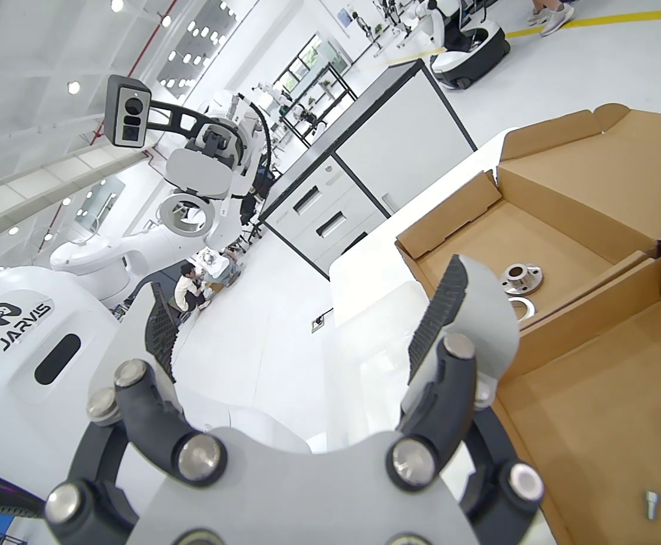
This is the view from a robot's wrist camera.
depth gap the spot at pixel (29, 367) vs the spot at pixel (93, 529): 221 mm
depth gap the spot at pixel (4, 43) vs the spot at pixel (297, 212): 1642 mm
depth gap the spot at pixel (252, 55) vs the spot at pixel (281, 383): 3039 mm
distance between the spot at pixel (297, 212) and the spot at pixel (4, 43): 4837 mm
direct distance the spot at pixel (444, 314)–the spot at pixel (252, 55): 6627 mm
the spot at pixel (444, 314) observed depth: 92 mm
